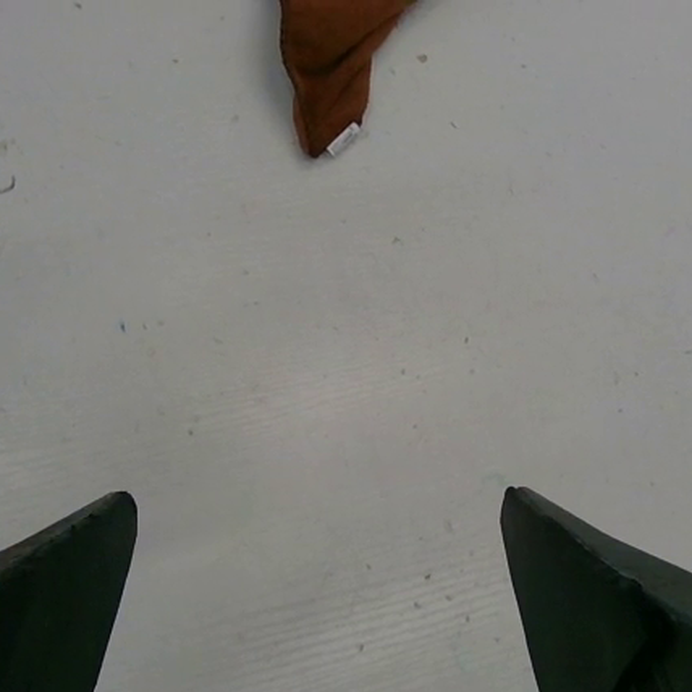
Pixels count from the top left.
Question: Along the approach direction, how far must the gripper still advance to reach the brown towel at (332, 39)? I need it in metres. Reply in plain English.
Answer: Along the tool axis, the brown towel at (332, 39) sits beyond the tool tip by 0.296m.

